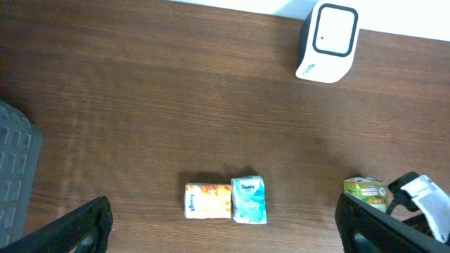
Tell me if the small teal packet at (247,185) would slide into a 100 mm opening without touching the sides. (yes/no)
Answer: Yes
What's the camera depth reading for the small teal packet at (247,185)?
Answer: 371 mm
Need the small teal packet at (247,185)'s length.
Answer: 73 mm
